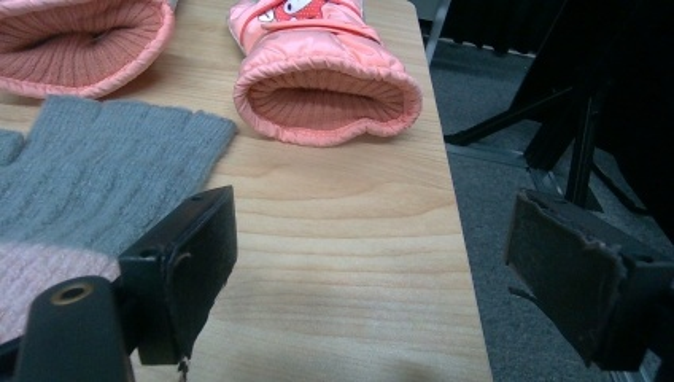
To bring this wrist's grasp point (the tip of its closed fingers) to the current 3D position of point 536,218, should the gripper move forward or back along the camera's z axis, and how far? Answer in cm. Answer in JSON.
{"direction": "back", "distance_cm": 3.0}

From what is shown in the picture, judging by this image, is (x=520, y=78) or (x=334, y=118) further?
(x=520, y=78)

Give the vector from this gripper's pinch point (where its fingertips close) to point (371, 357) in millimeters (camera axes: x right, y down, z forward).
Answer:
(3, 51, 6)

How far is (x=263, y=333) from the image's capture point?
0.119 m

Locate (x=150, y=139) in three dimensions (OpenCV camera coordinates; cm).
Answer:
(-9.0, -2.5, 16.6)

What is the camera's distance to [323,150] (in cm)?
19.3

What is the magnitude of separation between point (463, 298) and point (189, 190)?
0.123 meters

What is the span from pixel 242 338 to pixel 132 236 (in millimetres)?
54

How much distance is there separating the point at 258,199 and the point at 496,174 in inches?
47.73

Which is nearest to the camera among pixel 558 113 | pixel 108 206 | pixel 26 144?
pixel 108 206

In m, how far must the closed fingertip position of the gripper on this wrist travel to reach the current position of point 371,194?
0.063

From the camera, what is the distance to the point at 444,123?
54.44 inches

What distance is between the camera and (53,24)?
0.174m

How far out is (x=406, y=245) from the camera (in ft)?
0.506

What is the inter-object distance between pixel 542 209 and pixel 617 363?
0.109 feet

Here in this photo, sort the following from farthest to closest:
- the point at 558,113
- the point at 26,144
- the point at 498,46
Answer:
the point at 498,46
the point at 558,113
the point at 26,144

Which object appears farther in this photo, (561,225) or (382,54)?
(382,54)

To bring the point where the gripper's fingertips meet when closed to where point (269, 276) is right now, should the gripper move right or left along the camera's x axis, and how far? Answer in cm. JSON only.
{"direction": "left", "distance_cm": 3.5}

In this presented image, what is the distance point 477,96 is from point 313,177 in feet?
5.330

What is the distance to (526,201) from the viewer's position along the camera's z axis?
0.283 feet

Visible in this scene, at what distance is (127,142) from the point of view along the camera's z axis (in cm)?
16.2

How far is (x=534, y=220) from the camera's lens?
8.3 centimetres

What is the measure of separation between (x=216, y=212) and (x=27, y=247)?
3.23 inches

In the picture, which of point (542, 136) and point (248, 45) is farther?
point (542, 136)

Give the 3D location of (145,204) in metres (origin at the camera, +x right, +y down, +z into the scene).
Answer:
(-0.076, 0.006, 0.136)

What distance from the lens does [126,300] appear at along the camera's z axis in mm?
61

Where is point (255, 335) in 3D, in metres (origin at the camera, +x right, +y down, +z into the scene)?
(-0.028, 0.050, 0.119)
